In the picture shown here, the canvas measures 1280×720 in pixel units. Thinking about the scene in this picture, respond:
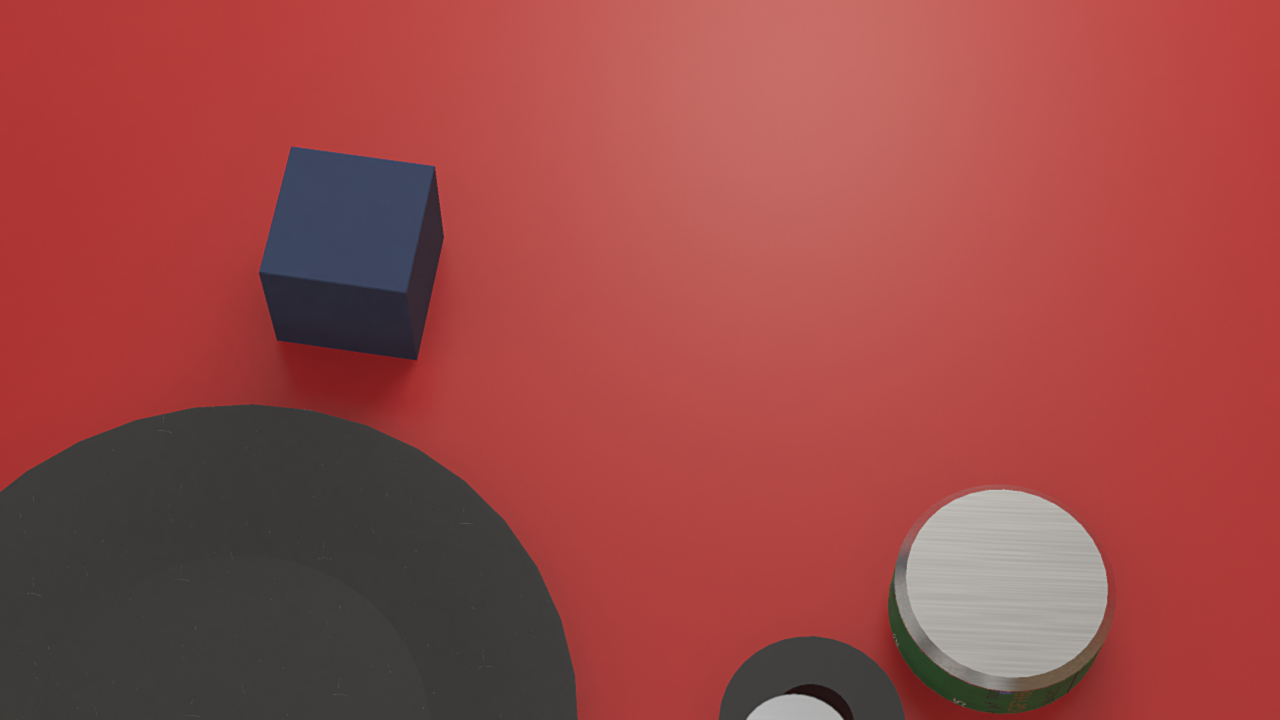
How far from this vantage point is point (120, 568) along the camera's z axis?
3.180 ft

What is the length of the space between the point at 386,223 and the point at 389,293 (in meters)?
0.03

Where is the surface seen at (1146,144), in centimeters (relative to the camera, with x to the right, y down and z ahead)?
(22.0, -9.4, 106.9)

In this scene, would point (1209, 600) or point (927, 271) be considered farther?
point (927, 271)

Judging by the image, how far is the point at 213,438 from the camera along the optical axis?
0.98 metres

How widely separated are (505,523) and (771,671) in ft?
0.39

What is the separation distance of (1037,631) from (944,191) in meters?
0.22

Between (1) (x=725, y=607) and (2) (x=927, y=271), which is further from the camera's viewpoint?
(2) (x=927, y=271)

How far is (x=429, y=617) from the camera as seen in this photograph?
0.96m

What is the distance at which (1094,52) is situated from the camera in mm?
1090

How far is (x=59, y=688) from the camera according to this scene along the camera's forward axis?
37.36 inches

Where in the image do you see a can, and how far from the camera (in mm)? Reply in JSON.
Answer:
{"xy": [1001, 599], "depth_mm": 936}

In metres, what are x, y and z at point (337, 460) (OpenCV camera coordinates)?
(-0.120, 0.040, 0.977)

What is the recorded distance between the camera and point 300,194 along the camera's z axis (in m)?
0.98

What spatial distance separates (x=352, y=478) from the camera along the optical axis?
0.98 m

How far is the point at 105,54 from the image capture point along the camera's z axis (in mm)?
1085

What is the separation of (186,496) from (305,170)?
0.14 metres
